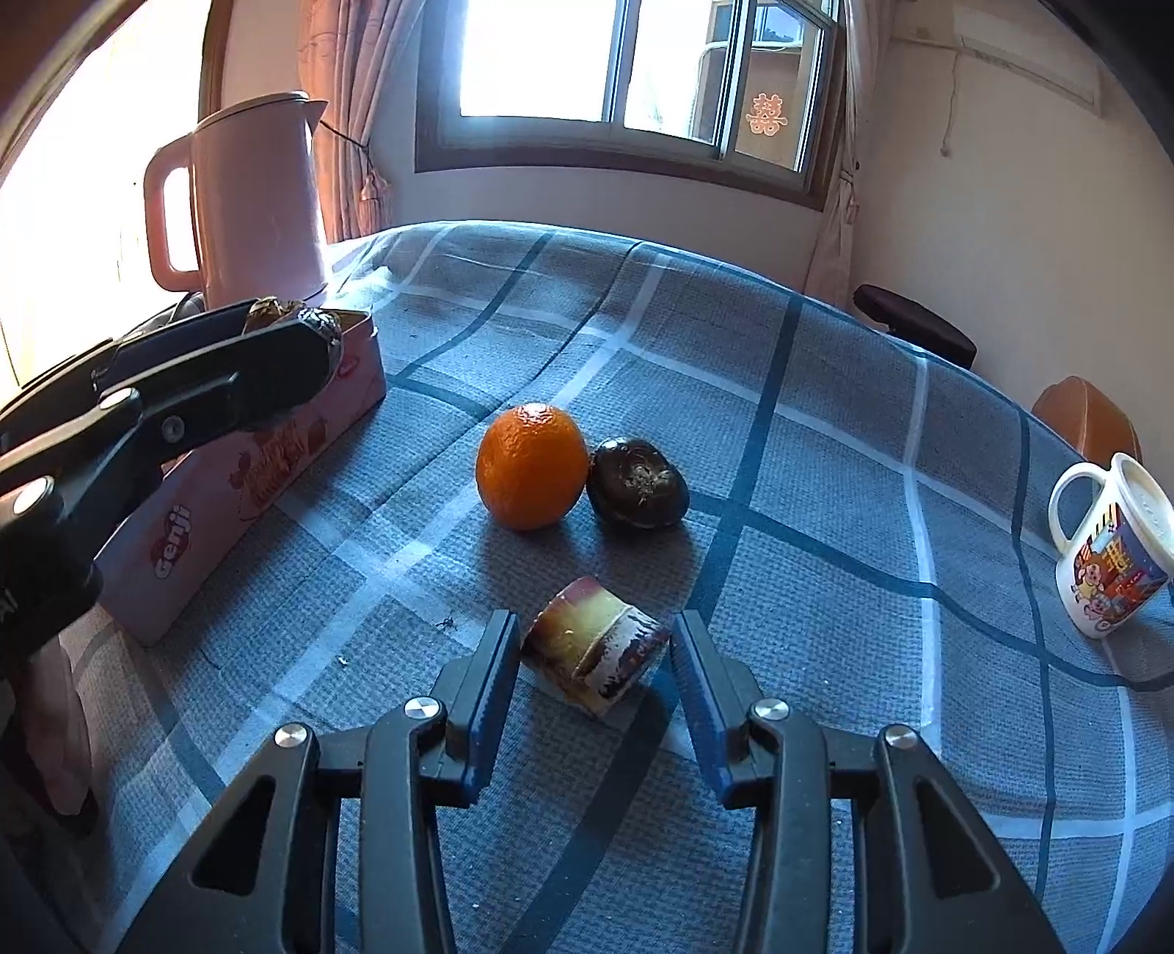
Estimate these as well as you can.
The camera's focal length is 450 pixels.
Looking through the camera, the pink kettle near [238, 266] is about 263 millimeters away.
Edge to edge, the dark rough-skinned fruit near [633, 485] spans 40 millimeters.
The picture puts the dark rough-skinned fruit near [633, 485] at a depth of 164 millimeters.
